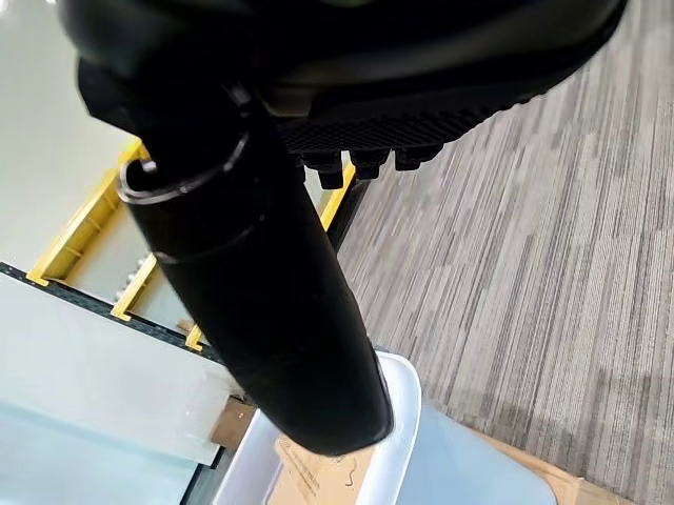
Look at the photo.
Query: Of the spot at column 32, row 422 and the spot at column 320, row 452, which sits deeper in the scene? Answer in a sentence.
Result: That's the spot at column 32, row 422.
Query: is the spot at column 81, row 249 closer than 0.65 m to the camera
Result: No
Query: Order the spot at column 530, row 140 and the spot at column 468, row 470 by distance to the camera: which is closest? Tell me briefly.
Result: Closer: the spot at column 468, row 470
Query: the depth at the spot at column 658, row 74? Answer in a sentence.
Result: I'd say 0.738 m.
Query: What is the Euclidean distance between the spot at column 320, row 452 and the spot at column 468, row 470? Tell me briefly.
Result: Around 0.282 m, point to point.
